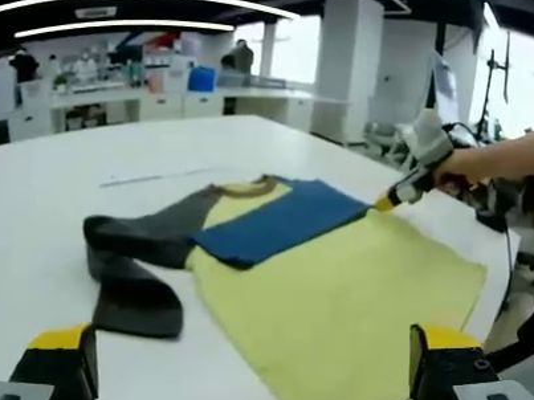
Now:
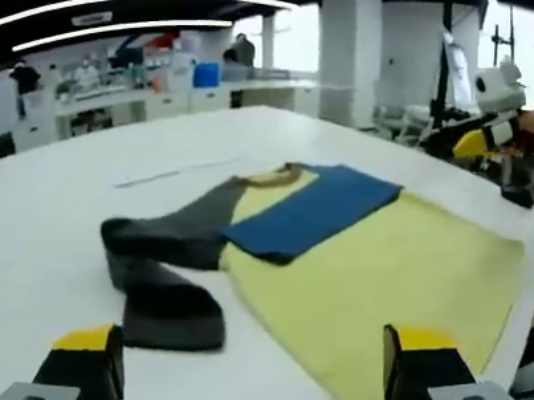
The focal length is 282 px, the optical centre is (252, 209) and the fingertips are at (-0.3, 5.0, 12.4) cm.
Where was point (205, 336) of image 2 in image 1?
[166, 326]
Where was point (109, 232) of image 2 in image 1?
[90, 228]
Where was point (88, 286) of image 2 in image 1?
[67, 279]
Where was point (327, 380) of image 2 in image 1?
[269, 378]
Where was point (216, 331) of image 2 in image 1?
[175, 323]
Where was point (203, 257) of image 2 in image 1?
[172, 257]
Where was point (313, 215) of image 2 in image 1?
[280, 225]
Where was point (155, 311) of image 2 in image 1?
[125, 302]
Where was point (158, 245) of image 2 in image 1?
[133, 244]
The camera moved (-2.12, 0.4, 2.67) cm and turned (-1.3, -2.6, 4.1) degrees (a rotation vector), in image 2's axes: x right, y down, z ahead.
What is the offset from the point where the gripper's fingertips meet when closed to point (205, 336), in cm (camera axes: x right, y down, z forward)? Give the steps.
Match in image 1: (166, 326)
Lens distortion: too large to triangulate
Depth by eye ≈ 20.2 cm
Right of the camera ≈ -3.6 cm
Down from the camera ≈ 9.9 cm
From the fingertips = (right, down, depth) − fingertips = (-3.6, 9.9, 20.2) − (-0.3, 5.0, 12.4) = (-3.3, 4.9, 7.8) cm
Would the fingertips close on that exact spot? no
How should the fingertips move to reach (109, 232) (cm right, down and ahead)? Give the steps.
Match in image 1: (90, 228)
Lens distortion: too large to triangulate
Depth by eye ≈ 25.1 cm
Right of the camera ≈ -14.0 cm
Down from the camera ≈ 2.3 cm
From the fingertips = (right, down, depth) − fingertips = (-14.0, 2.3, 25.1) − (-0.3, 5.0, 12.4) = (-13.7, -2.7, 12.7) cm
Would the fingertips close on that exact spot? no
